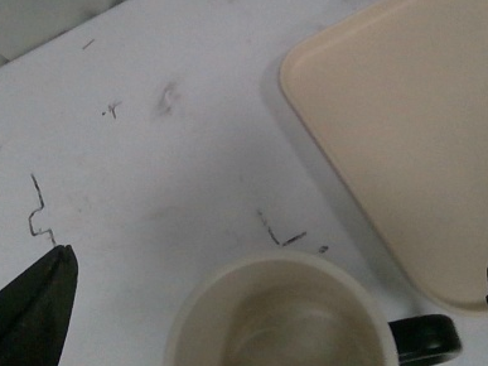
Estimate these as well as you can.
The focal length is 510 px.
Which is nearer the gripper, the mug near [284, 364] or the handle near [426, 338]? Tell me briefly. Answer: Go with the handle.
